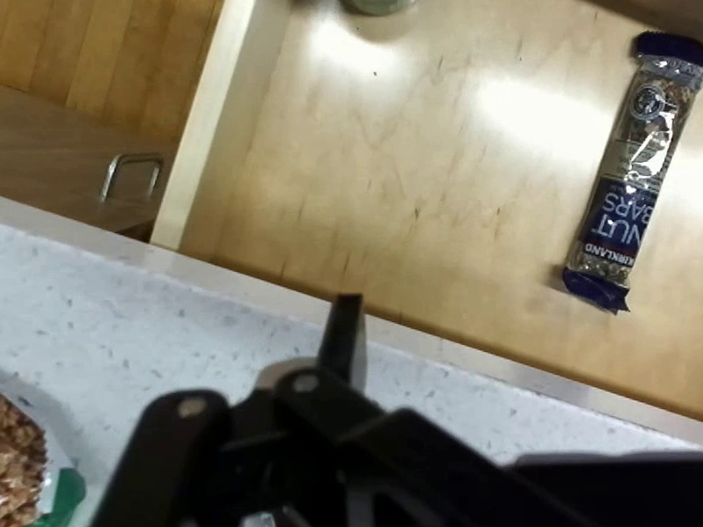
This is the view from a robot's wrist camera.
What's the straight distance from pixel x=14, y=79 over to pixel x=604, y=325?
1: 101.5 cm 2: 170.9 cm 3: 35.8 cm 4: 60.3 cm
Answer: 1
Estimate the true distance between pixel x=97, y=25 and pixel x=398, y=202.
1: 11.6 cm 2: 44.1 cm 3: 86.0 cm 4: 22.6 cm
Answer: 3
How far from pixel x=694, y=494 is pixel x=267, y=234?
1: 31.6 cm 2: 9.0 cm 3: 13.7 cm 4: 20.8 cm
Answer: 1
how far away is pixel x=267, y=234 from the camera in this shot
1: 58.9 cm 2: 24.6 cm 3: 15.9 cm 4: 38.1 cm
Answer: 4
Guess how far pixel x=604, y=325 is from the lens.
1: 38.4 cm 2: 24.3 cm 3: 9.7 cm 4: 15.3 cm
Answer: 1
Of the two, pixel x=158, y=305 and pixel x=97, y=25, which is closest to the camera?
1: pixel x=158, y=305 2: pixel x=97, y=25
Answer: 1
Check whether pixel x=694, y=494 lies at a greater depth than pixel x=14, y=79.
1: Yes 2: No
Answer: 2
